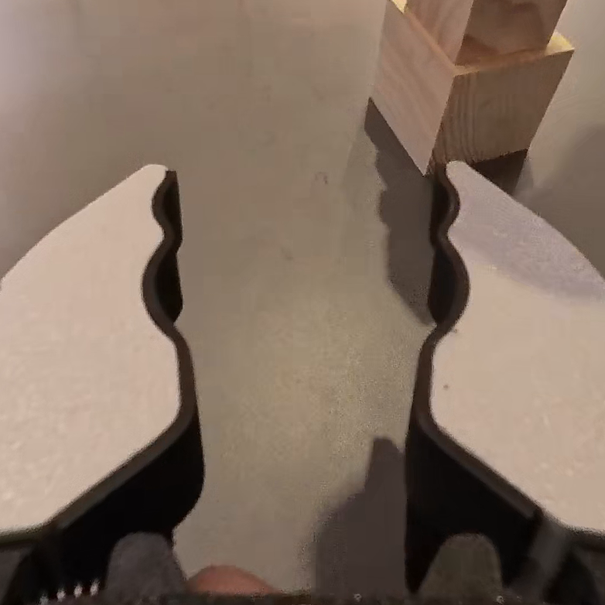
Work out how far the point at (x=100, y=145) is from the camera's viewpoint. Approximately 24.1 centimetres
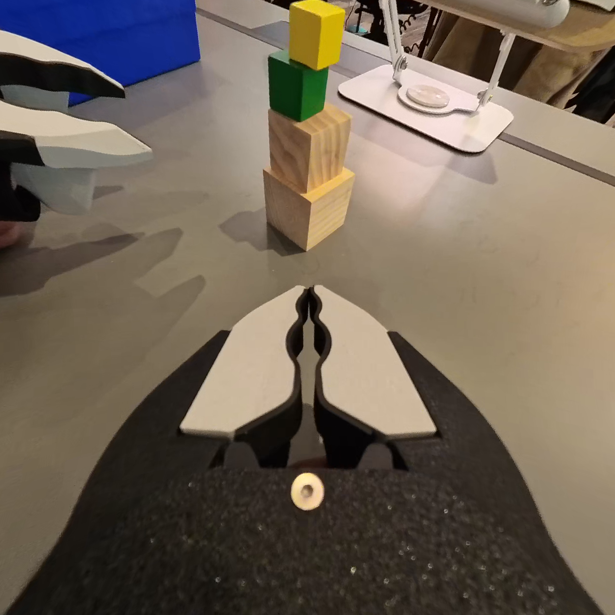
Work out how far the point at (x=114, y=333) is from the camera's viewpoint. Approximately 17.6 centimetres
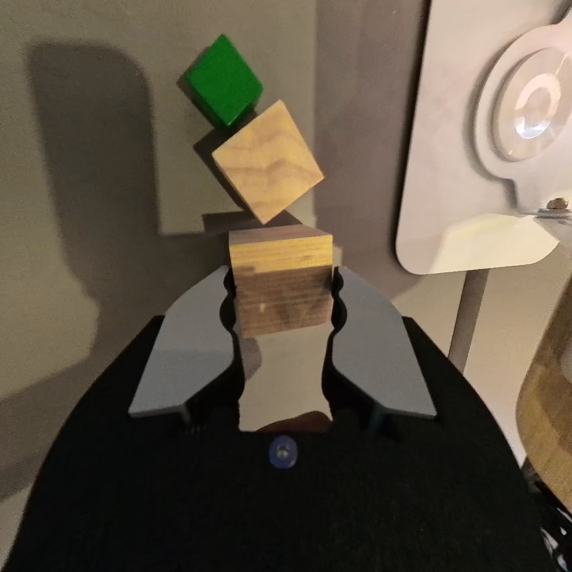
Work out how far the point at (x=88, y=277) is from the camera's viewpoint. Approximately 14.7 centimetres
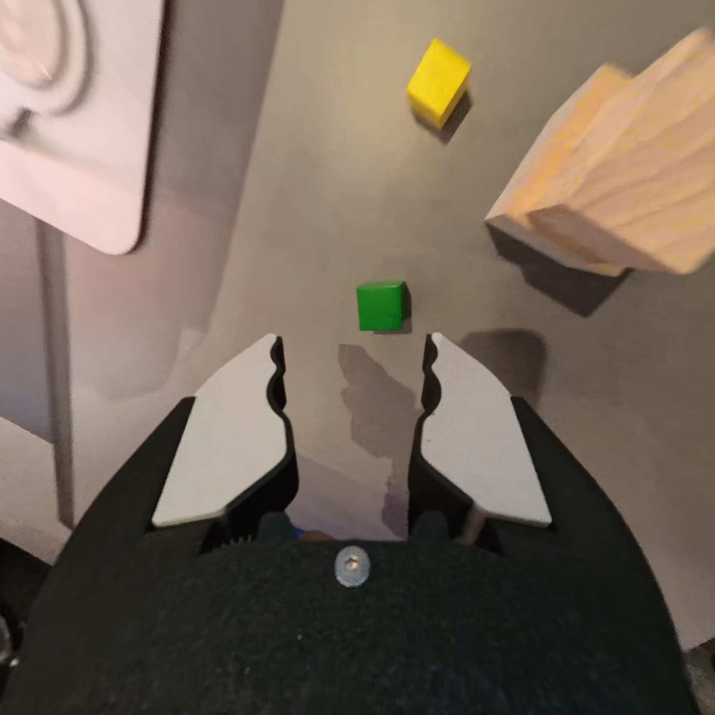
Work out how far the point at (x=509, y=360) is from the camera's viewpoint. Approximately 18.8 centimetres
